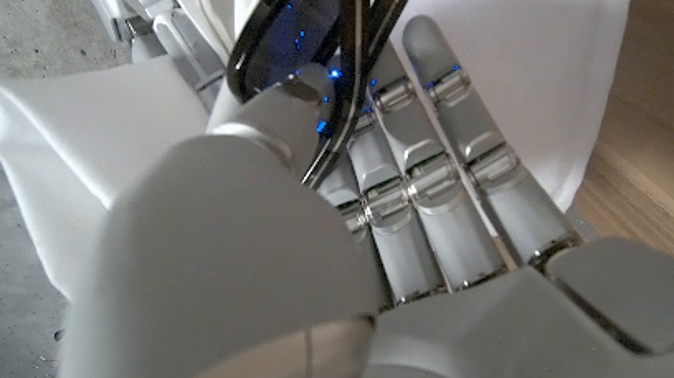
Q: In three-dimensional space, how far apart are pixel (99, 83) and pixel (27, 177)?
A: About 3.7 centimetres apart.
Q: In three-dimensional space, how far apart are pixel (55, 2) and pixel (655, 20)?
A: About 80.0 centimetres apart.
Q: In three-dimensional space, how far apart are pixel (161, 66) and pixel (20, 309)?
A: About 116.3 centimetres apart.
Q: Is pixel (55, 2) nearer the camera than pixel (20, 309) is? Reply YES or NO.
A: YES
Q: Pixel (27, 177) is how far from the camera?
A: Maybe 12.9 centimetres.
